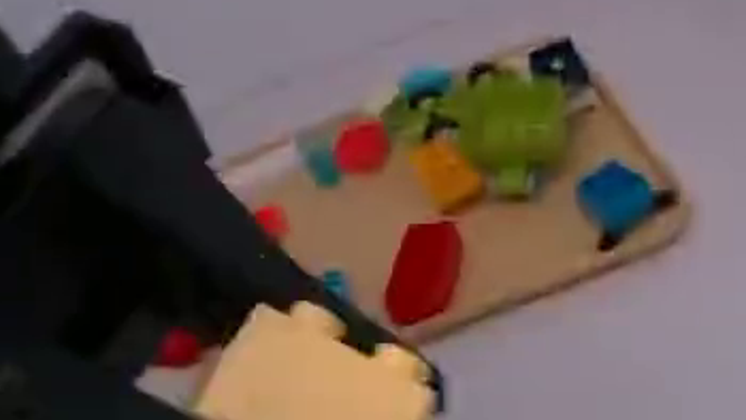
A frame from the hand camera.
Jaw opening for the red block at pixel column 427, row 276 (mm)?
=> 39 millimetres
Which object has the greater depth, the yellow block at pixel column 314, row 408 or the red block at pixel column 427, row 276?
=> the red block
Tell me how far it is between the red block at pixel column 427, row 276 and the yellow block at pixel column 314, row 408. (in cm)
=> 35.3 centimetres
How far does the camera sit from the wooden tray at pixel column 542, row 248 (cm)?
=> 49.7 centimetres
